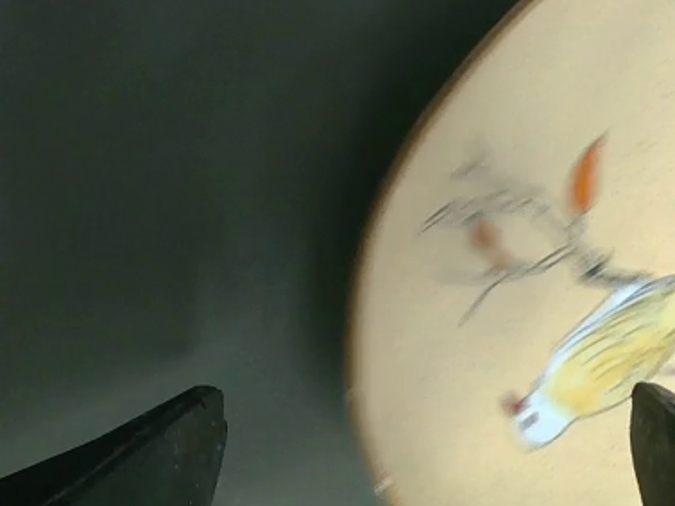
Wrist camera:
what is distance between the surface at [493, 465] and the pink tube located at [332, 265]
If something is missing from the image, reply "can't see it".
can't see it
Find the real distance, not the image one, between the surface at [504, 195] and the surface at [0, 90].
11.0 cm
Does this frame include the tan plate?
yes
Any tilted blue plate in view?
no
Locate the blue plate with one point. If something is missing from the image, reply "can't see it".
can't see it
